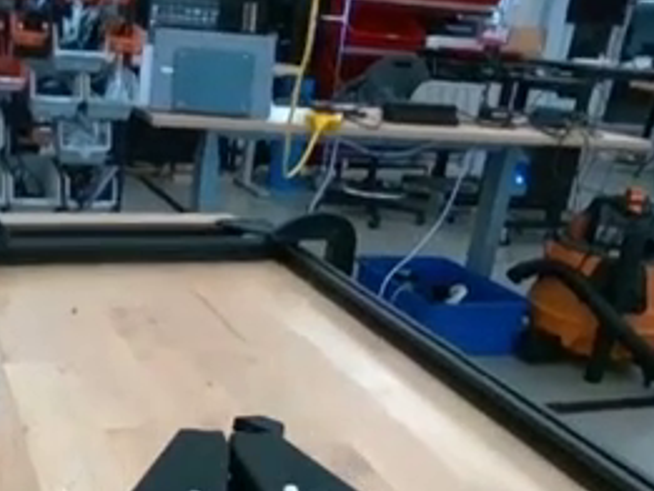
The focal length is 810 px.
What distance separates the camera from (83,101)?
7.436 feet

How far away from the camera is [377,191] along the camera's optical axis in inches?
161.18

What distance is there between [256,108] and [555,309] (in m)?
1.301

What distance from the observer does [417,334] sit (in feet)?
2.137

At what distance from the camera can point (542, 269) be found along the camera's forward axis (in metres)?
3.054

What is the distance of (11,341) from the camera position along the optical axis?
21.81 inches

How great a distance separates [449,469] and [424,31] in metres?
3.509

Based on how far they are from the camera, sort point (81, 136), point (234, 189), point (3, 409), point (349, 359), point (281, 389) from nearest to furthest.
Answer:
point (3, 409), point (281, 389), point (349, 359), point (81, 136), point (234, 189)

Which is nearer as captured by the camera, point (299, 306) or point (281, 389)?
point (281, 389)

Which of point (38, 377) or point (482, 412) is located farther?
point (482, 412)

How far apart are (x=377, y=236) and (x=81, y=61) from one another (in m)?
1.830

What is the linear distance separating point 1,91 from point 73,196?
363 millimetres

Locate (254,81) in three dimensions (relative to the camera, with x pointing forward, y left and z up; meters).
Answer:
(2.399, 0.220, 0.473)

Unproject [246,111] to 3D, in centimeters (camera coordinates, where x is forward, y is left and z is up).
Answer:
(241.5, 24.3, 39.1)

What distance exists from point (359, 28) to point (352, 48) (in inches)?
4.00

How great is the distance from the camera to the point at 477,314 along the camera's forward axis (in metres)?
2.933

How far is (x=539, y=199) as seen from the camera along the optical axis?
4069 millimetres

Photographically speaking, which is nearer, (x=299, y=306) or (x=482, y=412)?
(x=482, y=412)

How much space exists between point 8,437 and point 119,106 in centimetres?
198.0

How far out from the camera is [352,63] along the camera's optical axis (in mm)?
3622

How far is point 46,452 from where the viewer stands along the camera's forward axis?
424 mm

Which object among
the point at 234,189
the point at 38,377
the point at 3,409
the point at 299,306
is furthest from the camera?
the point at 234,189

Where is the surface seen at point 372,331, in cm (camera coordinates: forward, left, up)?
(69.1, -3.4, -7.2)
